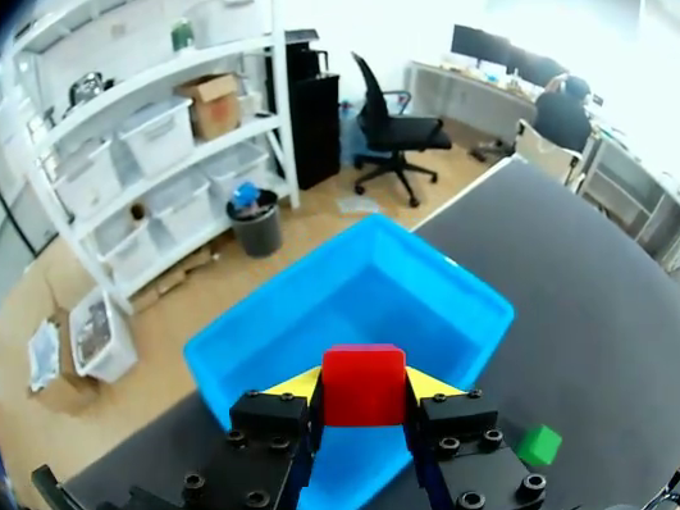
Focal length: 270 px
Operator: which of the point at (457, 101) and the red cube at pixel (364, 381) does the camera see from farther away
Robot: The point at (457, 101) is deeper.
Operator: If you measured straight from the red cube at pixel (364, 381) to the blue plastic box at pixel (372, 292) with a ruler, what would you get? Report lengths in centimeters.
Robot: I get 19.8 centimeters.
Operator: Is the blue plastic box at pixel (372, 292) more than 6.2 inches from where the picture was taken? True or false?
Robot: true
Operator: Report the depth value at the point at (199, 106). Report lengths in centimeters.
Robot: Somewhere near 86.5 centimeters.
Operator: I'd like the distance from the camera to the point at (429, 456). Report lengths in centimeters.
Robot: Close to 5.8 centimeters.
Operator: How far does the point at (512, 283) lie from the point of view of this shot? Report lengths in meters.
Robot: Close to 0.299 meters.
